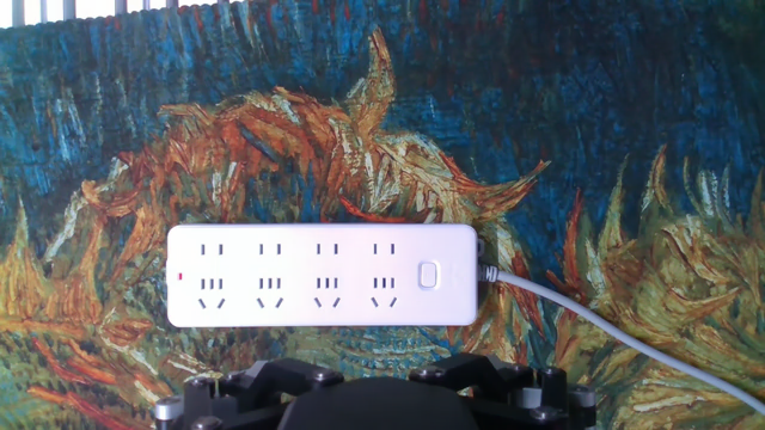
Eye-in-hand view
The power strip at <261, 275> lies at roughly 0.397 m from the camera.
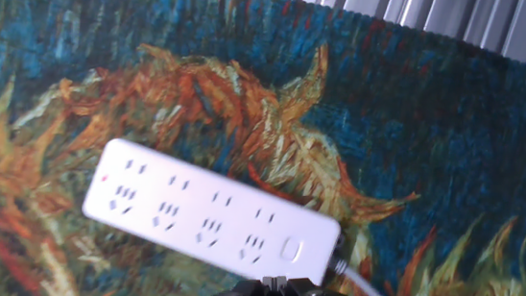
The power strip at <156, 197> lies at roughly 0.395 m from the camera.
